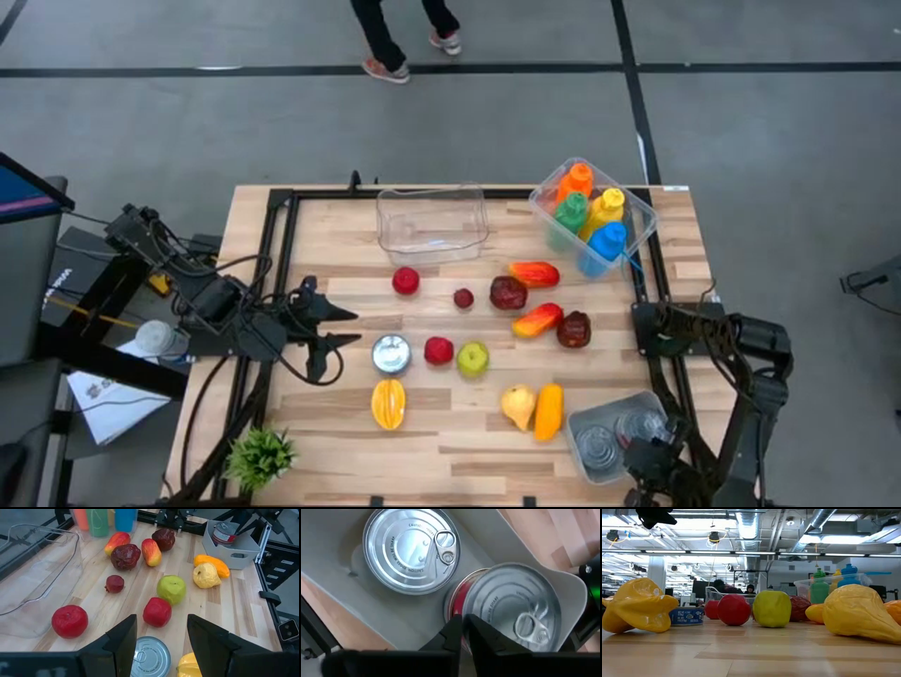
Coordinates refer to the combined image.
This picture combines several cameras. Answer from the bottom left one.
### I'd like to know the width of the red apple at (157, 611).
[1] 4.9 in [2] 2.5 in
[2]

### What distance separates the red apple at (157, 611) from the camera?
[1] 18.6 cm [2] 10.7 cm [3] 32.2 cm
[3]

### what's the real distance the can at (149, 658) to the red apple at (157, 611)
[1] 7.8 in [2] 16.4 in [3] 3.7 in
[3]

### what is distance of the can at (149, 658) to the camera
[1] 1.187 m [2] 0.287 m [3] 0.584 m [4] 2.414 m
[2]

